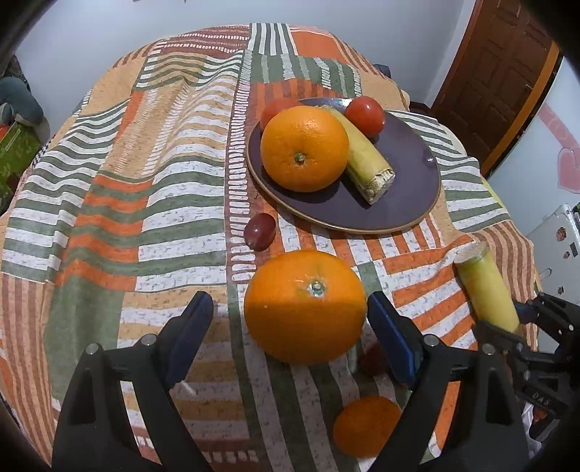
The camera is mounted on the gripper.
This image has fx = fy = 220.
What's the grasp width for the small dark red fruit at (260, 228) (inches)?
Around 0.8 inches
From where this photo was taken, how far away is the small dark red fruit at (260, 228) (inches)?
Around 5.9 inches
